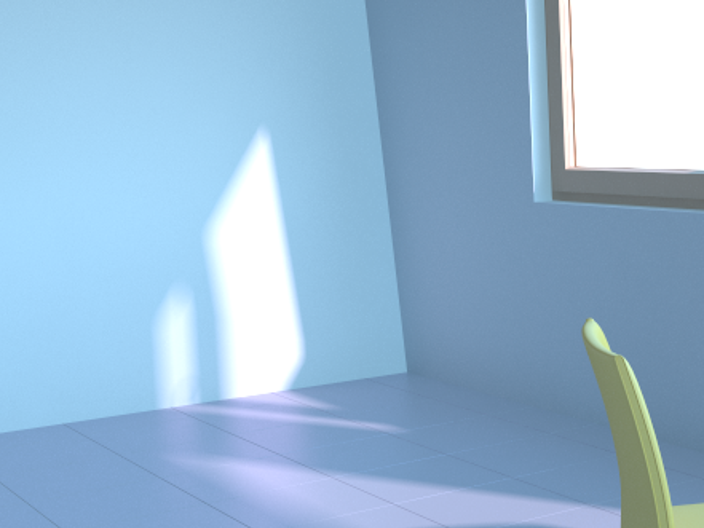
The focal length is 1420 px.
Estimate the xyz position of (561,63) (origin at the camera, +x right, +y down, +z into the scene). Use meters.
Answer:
(0.69, -0.67, 4.64)

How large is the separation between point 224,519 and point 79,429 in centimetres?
132

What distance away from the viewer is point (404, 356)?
5636 mm

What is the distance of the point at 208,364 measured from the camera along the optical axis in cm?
528

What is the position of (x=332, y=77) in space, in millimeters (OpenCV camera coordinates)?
(-74, -734, 5560)

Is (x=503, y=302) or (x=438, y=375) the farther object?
(x=438, y=375)

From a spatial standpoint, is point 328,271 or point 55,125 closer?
point 55,125

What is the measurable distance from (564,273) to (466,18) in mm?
1021

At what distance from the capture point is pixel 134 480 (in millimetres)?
4235

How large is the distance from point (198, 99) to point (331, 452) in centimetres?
156

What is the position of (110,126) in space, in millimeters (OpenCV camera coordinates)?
(-858, -493, 5136)

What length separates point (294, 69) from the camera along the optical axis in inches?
216

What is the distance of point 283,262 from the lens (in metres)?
5.42

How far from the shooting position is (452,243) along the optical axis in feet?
17.2

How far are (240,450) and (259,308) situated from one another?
94 centimetres

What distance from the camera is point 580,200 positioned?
4.66 meters

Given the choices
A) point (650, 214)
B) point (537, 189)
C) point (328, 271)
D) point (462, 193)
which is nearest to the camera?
point (650, 214)

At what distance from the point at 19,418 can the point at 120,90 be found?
1.21 meters

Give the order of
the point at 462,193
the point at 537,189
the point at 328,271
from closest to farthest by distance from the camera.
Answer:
the point at 537,189 < the point at 462,193 < the point at 328,271

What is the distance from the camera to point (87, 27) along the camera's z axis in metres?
5.11

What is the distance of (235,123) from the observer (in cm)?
536

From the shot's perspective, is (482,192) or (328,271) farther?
(328,271)

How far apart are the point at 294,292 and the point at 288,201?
0.35 meters
